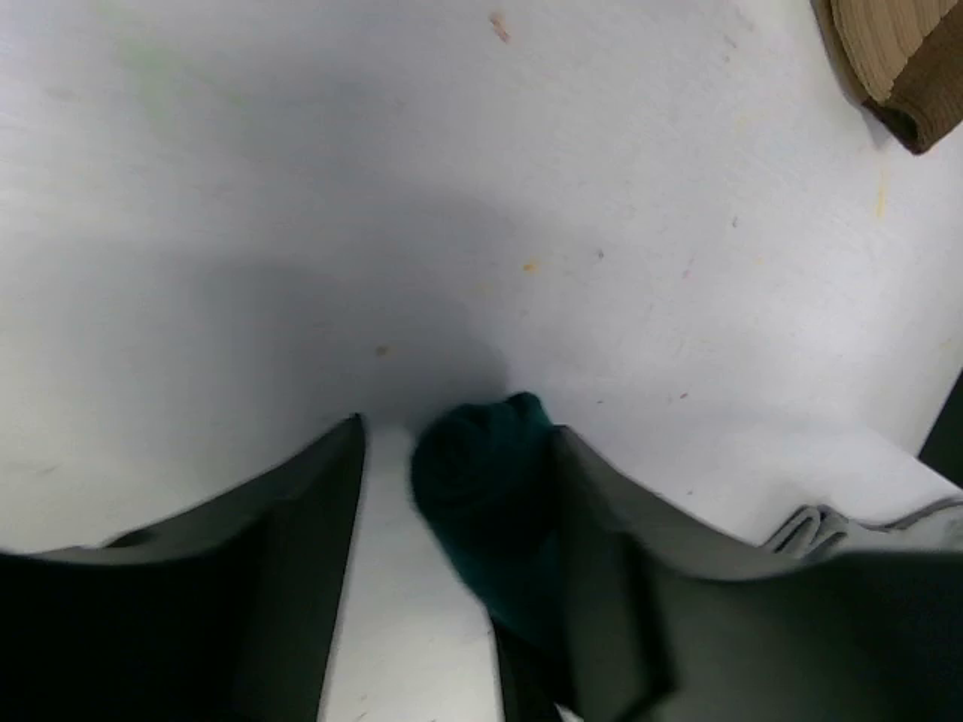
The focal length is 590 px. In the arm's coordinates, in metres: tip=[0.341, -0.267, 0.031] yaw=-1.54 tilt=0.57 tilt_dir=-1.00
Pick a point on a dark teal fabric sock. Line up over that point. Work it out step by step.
Dark teal fabric sock: at (483, 489)
Going straight down, the gripper lands at: (455, 434)
Gap right in the picture ≈ 0.001 m
Gap up in the picture ≈ -0.007 m
Picture right, in the arm's axes = (cos(yaw), sin(yaw)) = (cos(-1.54), sin(-1.54)) = (0.031, -1.000)
Picture up, in the arm's axes = (-sin(yaw), cos(yaw)) = (1.000, 0.031)
Move = gap right × picture right + gap up × picture up = 0.001 × (0.031, -1.000) + (-0.007) × (1.000, 0.031) = (-0.007, -0.001) m
Target = tip + move = (0.341, -0.267) + (-0.007, -0.001) = (0.334, -0.268) m
Distance to move = √((-0.007)² + (-0.001)²) = 0.007 m
Already lined up (within 0.02 m)? 0.007 < 0.02, so yes
